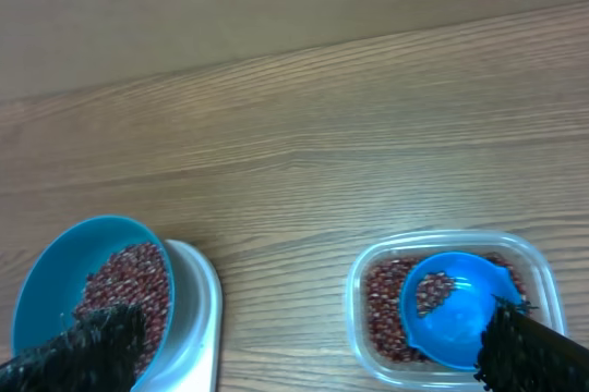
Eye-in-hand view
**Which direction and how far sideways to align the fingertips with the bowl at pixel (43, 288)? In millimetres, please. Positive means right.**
-273

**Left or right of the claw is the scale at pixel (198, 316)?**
left

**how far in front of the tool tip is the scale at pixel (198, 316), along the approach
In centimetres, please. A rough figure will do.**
20

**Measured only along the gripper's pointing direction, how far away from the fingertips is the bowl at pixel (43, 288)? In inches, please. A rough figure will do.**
8

